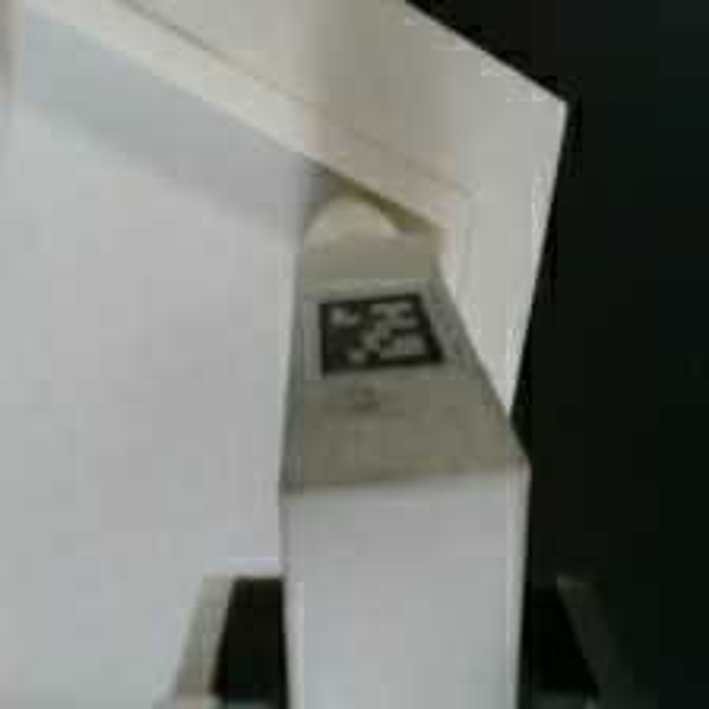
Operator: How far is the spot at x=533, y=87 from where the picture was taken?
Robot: approximately 13.0 cm
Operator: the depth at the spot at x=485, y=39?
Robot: approximately 15.3 cm
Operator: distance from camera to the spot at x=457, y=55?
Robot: approximately 12.5 cm
